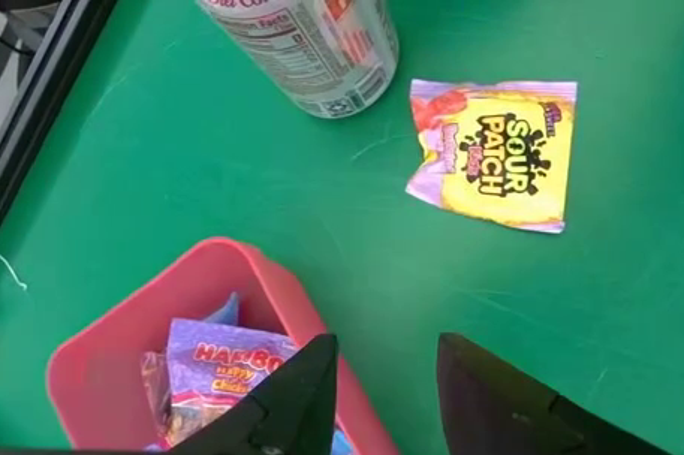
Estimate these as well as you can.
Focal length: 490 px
Suppose the yellow packet at pixel (494, 129) is to be moved into the shiny cylindrical can at pixel (322, 42)'s column of the photo. Is the needed shift toward the right?
no
Would the purple packet at pixel (222, 356) have to move rightward in the image to sit directly above or below the yellow packet at pixel (494, 129)?
yes
Which side edge of the image is the pink tray at pixel (96, 386) close to, right or left?
left
